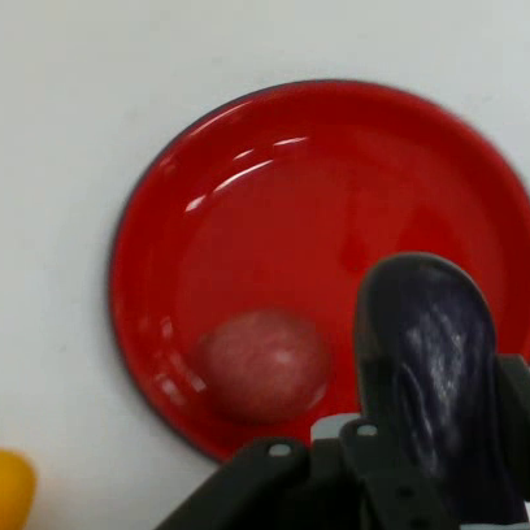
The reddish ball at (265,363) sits 38.5 cm from the camera.
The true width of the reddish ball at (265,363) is 6.3 cm.
